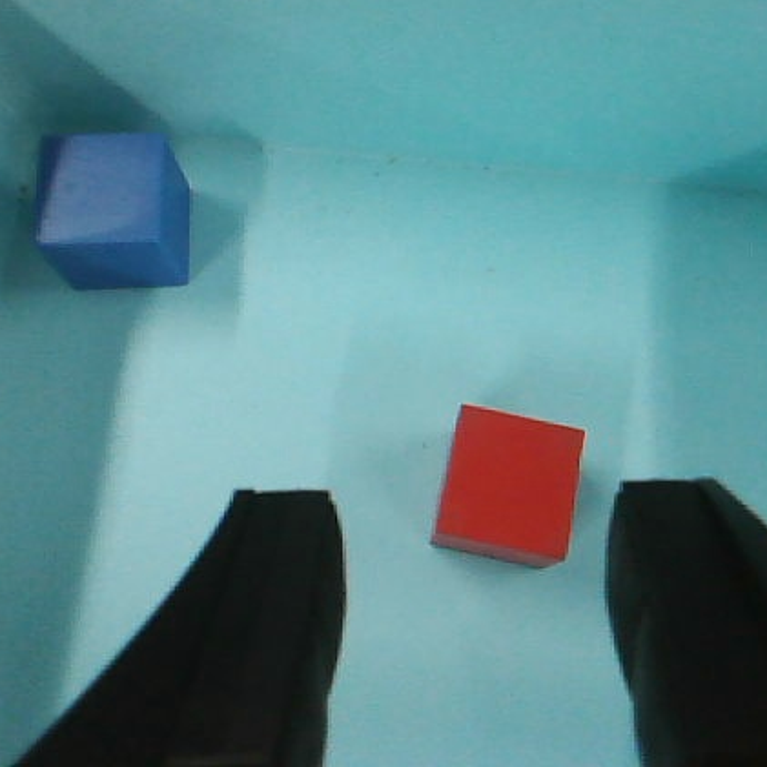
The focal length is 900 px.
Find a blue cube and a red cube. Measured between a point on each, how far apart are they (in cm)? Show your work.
Blue cube: pixel (112, 188), depth ≈ 26.2 cm
Red cube: pixel (512, 474), depth ≈ 24.7 cm
Difference in the image plane ≈ 14.1 cm
Depth difference = 26.2 - 24.7 = 1.5 cm
Distance = √(difference in the image plane² + depth difference²) = √(14.1² + 1.5²) = 14.2 cm
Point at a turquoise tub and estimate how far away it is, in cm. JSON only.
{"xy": [704, 206], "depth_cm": 31.9}
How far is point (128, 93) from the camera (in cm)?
28.9
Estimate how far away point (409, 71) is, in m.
0.27
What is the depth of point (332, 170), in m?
0.31
